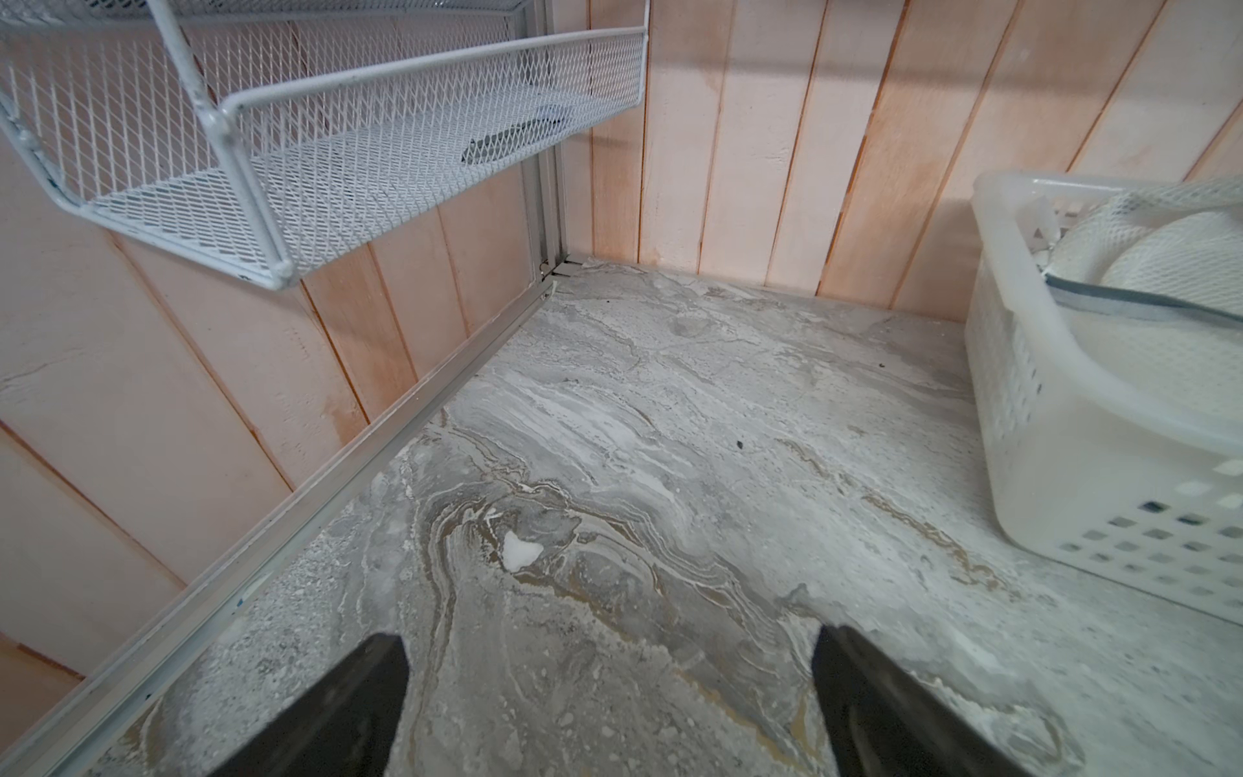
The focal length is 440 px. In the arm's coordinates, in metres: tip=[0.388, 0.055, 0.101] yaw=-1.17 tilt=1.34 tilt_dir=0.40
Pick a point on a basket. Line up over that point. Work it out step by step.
Basket: at (1115, 471)
Going straight down, the gripper lands at: (611, 763)
Gap right in the image ≈ 0.186 m
Gap up in the image ≈ 0.065 m
Image right, in the arm's axes = (cos(yaw), sin(yaw)) = (cos(-1.17), sin(-1.17)) = (0.390, -0.921)
Image up, in the arm's axes = (-sin(yaw), cos(yaw)) = (0.921, 0.390)
Move = gap right * image right + gap up * image up = 0.186 * (0.390, -0.921) + 0.065 * (0.921, 0.390) = (0.132, -0.146) m
Goal = tip + move = (0.388, 0.055) + (0.132, -0.146) = (0.520, -0.091) m
Length of the move = sqrt(0.132^2 + (-0.146)^2) = 0.197 m
Lined up before the move (within 0.02 m)? 0.197 >= 0.02, so no
